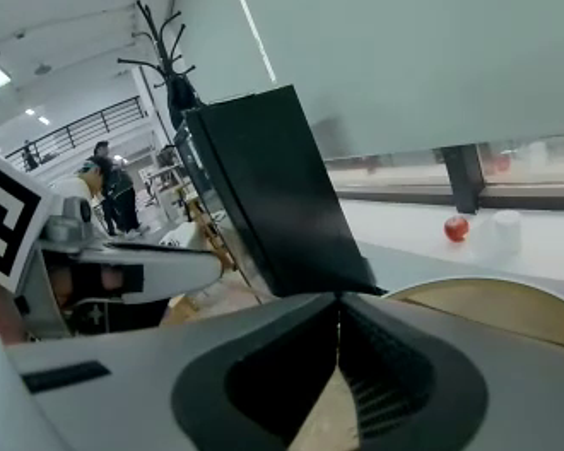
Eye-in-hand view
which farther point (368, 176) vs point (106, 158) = point (106, 158)
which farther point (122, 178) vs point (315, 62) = point (122, 178)
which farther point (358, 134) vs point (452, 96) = point (358, 134)
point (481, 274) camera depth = 57.3 cm
